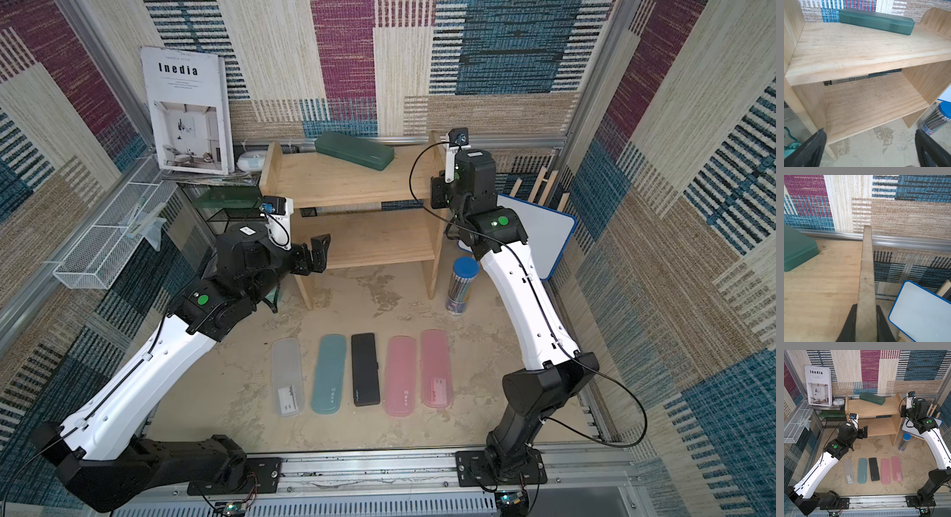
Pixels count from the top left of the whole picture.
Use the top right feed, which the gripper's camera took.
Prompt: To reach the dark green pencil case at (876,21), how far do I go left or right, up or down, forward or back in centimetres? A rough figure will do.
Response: right 1 cm, up 11 cm, forward 19 cm

